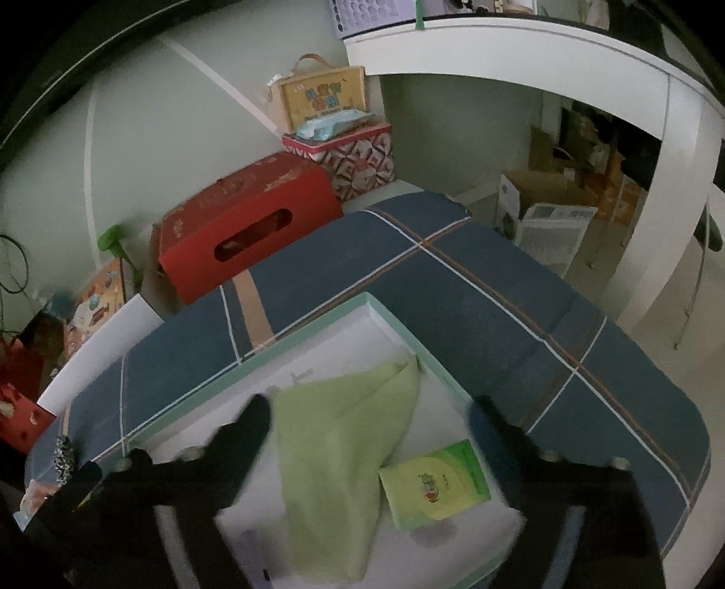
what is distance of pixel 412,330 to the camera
247 millimetres

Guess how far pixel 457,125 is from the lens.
803 millimetres

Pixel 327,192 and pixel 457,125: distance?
716 millimetres

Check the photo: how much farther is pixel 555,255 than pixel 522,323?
295 millimetres

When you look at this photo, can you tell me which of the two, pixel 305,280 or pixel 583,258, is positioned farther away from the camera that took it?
pixel 583,258

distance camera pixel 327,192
465 millimetres

